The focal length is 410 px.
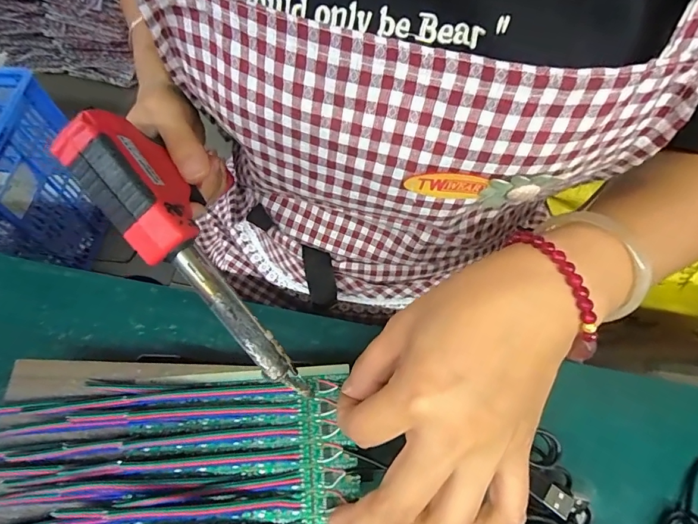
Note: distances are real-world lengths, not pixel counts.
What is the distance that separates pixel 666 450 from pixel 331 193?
0.255m

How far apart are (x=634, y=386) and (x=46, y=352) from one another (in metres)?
0.394

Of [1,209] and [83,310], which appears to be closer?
[83,310]

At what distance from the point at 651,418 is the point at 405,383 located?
19.1cm

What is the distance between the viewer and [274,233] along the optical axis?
0.363 m

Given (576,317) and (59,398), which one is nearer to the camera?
(576,317)

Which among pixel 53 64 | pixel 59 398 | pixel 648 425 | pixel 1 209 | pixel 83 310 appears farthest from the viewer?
pixel 53 64

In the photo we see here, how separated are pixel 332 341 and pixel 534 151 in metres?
0.170

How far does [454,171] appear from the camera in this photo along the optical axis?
0.675 ft

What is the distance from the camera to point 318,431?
0.233m

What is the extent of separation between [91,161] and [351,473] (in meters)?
0.212

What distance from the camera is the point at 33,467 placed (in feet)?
0.700

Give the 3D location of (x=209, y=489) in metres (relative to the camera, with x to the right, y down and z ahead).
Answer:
(-0.076, 0.124, 0.217)

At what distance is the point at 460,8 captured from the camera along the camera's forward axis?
16.8 centimetres

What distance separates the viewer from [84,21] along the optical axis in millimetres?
1155

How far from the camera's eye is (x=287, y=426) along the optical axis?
0.234m

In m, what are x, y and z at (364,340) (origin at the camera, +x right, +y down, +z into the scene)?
(0.010, 0.054, 0.282)

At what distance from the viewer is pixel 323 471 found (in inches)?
8.87

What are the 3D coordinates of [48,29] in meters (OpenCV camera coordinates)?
(-0.938, -0.726, 1.202)

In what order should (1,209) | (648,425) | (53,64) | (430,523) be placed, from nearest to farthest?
(430,523)
(648,425)
(1,209)
(53,64)

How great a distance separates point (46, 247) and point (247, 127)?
0.961 meters

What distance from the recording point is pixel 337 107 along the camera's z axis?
0.195m
